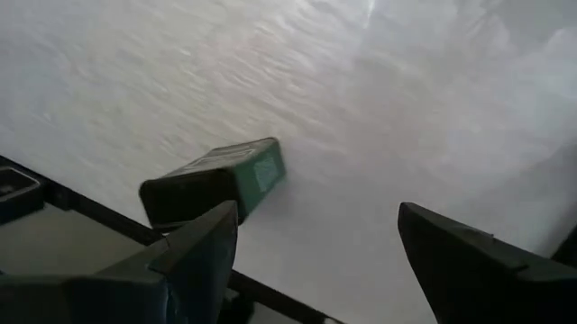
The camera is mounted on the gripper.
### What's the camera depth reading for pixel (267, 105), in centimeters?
21.2 cm from the camera.

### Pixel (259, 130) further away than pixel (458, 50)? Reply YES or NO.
YES

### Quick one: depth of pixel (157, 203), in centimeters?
I'd estimate 15.7 cm.

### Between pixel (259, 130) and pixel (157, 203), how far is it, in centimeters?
9.1 cm or so.

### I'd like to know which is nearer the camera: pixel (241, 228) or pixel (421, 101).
Going with pixel (421, 101).

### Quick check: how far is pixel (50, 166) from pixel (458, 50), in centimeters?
Somewhere around 36.0 cm.

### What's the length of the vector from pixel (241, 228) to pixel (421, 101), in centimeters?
They're about 16.9 cm apart.

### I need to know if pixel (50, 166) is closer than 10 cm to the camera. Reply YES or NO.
NO

